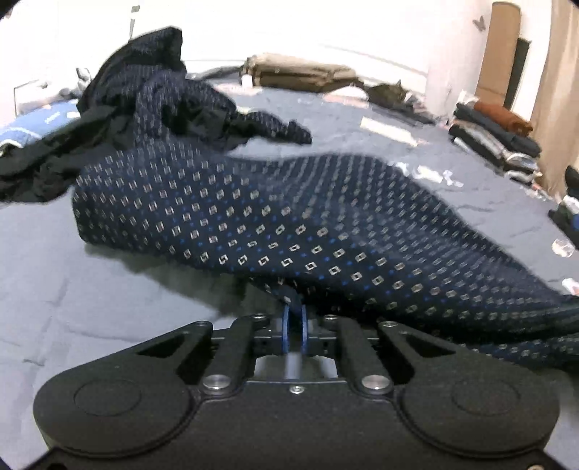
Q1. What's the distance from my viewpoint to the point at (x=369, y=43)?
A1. 1386mm

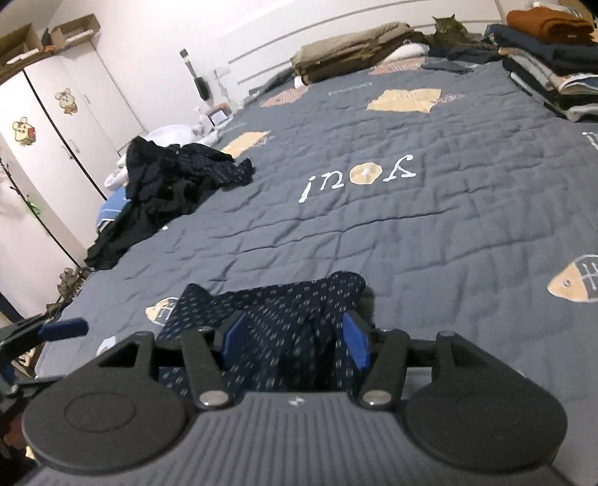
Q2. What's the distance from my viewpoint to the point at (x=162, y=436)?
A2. 40mm

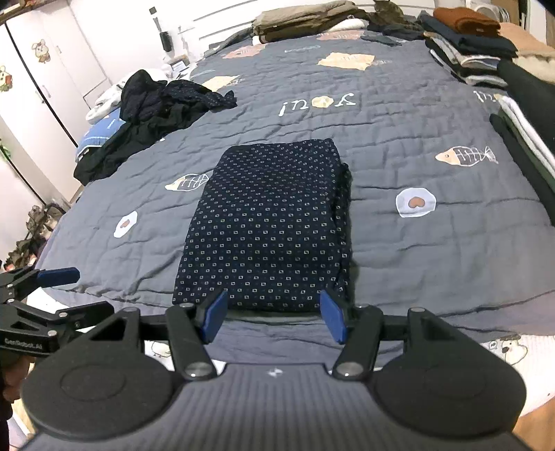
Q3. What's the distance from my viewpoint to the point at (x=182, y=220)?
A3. 456mm

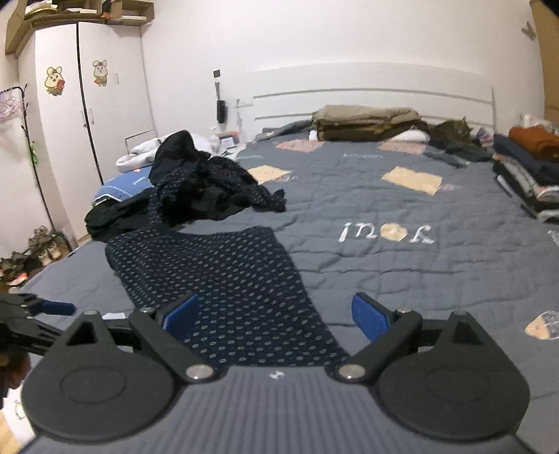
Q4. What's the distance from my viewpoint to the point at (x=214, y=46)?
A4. 1654mm

